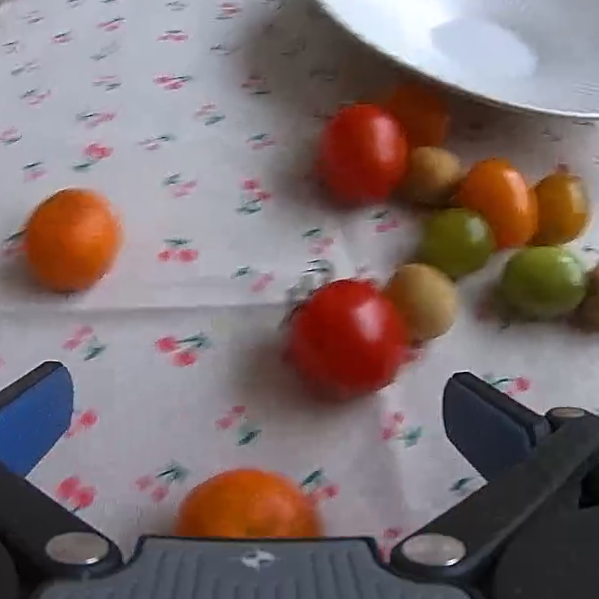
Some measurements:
Q: Not the pixel distance, the real one: how far is the red tomato at 343,339 from the orange at 250,505 (centimetres)?
A: Approx. 6.3 cm
Q: Is the red tomato at 343,339's width bigger than 5.7 cm?
A: Nope
Q: Of the red tomato at 343,339 and the orange at 250,505, which lies nearer to the camera?
A: The orange
